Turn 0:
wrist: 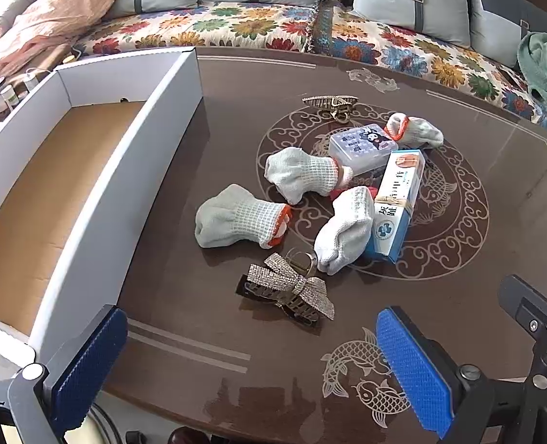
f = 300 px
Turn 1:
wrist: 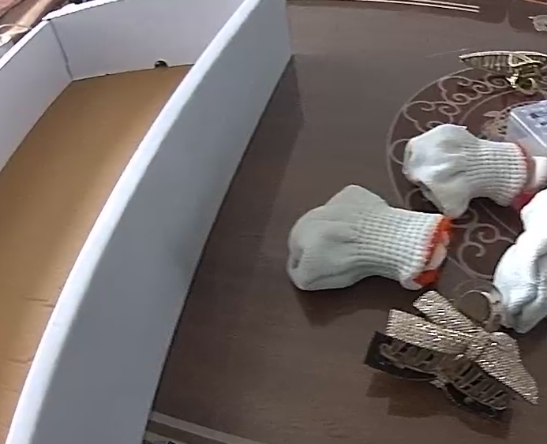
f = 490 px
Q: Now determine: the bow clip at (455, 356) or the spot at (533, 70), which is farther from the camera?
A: Looks like the spot at (533, 70).
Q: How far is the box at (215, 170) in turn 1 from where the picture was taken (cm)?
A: 37.5 centimeters from the camera.
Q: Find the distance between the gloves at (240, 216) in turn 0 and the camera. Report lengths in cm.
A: It's 31.4 centimeters away.
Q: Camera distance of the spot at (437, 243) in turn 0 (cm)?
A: The depth is 34.5 centimeters.
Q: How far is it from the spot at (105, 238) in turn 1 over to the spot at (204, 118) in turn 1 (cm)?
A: Around 13.1 centimeters.
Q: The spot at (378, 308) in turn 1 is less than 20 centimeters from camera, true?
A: No.
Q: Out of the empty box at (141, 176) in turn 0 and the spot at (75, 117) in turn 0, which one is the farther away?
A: The spot at (75, 117) in turn 0 is the farther one.
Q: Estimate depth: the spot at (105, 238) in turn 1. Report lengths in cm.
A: Approximately 24.8 centimeters.
